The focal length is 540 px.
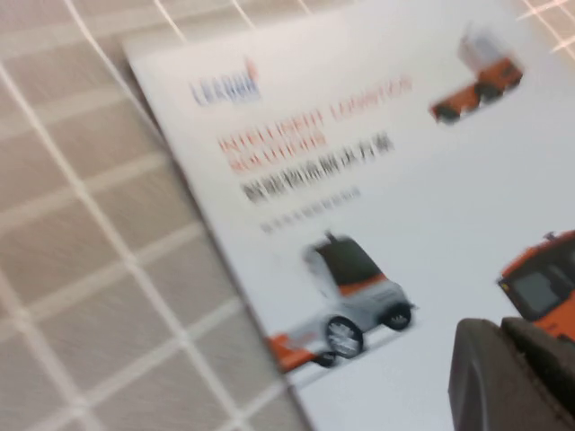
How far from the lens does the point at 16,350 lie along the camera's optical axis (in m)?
0.232

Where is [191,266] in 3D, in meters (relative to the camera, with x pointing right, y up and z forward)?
(-0.047, -0.022, 0.278)

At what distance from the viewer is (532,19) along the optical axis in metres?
0.522

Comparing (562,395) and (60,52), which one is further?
(60,52)

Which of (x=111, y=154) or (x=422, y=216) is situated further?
(x=422, y=216)

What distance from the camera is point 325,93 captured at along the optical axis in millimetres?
371

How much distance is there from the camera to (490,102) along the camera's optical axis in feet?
1.421

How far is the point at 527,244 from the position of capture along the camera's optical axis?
14.47 inches

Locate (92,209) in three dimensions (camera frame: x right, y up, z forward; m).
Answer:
(-0.096, 0.007, 0.273)

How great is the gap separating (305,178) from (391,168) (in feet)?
0.217

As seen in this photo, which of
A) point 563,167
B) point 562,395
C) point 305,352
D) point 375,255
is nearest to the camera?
point 562,395

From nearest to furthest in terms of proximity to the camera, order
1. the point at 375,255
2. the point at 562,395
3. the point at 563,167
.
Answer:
the point at 562,395 → the point at 375,255 → the point at 563,167

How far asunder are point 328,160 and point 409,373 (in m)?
0.137

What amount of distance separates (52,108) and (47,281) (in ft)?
0.322

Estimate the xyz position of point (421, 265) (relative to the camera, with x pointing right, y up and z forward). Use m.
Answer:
(0.083, -0.026, 0.327)

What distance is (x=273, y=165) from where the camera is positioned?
324mm

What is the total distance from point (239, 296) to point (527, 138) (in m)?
0.280

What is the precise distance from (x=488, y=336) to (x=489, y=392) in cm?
2.0

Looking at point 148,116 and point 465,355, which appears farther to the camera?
point 148,116

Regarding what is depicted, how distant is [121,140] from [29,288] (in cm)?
9.4

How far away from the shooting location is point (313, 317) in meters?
0.285

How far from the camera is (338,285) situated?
30.0 centimetres

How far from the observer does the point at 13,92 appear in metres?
0.286
